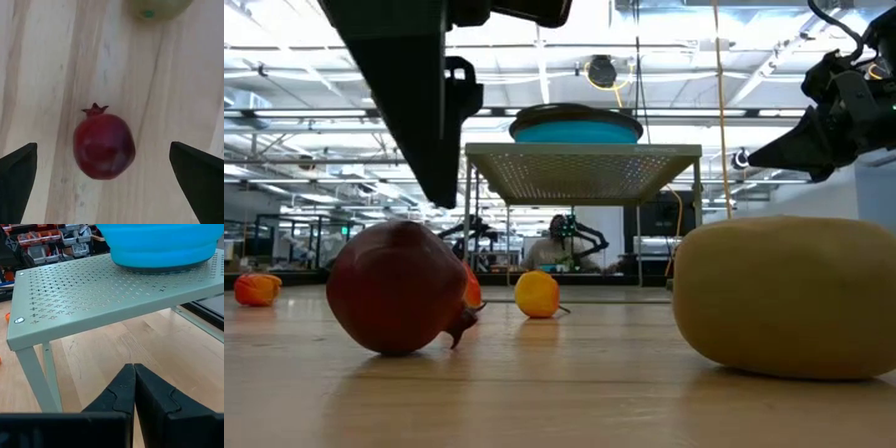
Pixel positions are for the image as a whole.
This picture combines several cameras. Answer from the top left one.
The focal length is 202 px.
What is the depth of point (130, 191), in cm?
18.4
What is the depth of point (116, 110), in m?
0.17
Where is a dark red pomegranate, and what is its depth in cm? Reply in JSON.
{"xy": [104, 144], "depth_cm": 13.0}
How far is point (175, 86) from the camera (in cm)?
17.4
